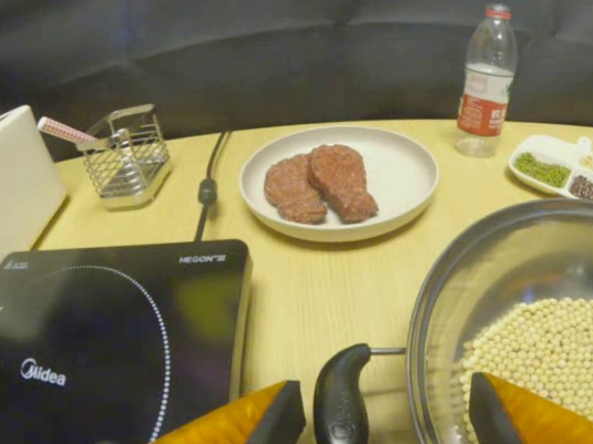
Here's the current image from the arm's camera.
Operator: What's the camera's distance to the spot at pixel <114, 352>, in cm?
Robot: About 19 centimeters.
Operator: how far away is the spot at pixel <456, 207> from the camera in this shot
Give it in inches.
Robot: Somewhere near 14 inches.
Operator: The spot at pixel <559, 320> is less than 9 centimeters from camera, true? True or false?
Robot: False.
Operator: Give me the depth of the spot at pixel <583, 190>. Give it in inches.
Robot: Somewhere near 12 inches.
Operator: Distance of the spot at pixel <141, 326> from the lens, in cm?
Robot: Roughly 21 centimeters.
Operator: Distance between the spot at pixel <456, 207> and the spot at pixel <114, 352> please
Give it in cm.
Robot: Approximately 35 centimeters.
